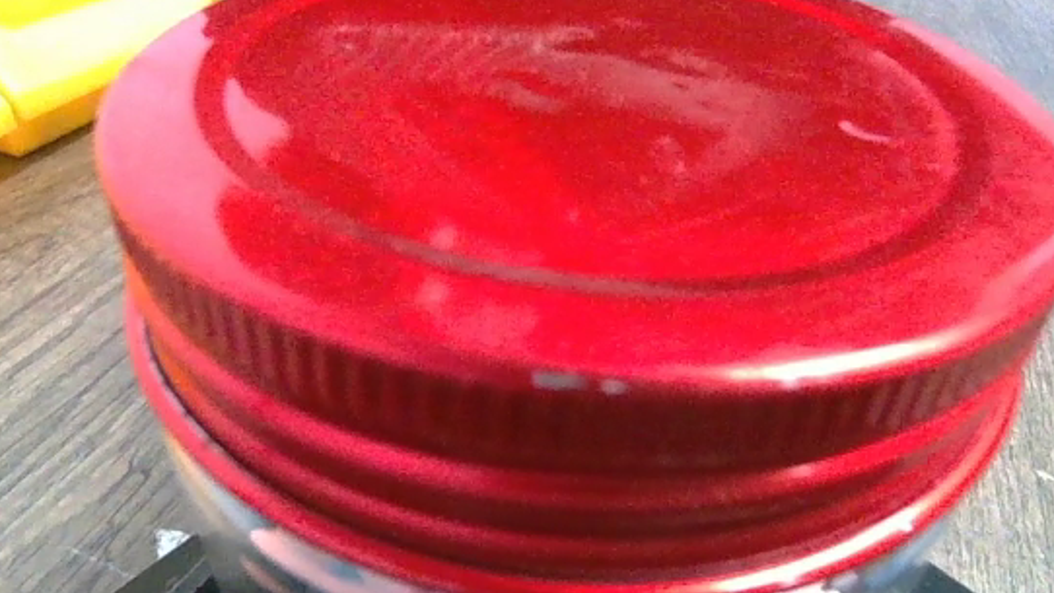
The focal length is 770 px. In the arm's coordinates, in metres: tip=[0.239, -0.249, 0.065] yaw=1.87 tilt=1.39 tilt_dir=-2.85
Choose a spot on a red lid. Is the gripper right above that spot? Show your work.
Red lid: pixel (555, 261)
Going straight down, the gripper lands at: (535, 550)
Gap right in the image ≈ -0.002 m
Gap up in the image ≈ -0.020 m (as if seen from straight overhead; perspective puts the point's pixel above the landing spot)
Image right, in the arm's axes = (cos(yaw), sin(yaw)) = (cos(1.87), sin(1.87)) = (-0.295, 0.956)
Image up, in the arm's axes = (-sin(yaw), cos(yaw)) = (-0.956, -0.295)
Move = gap right × image right + gap up × image up = -0.002 × (-0.295, 0.956) + (-0.020) × (-0.956, -0.295) = (0.020, 0.004) m
Goal = tip + move = (0.239, -0.249) + (0.020, 0.004) = (0.259, -0.245) m
Distance to move = √(0.020² + 0.004²) = 0.02040 m
Lined up (within 0.02 m)? 0.02040 ≥ 0.02, so no
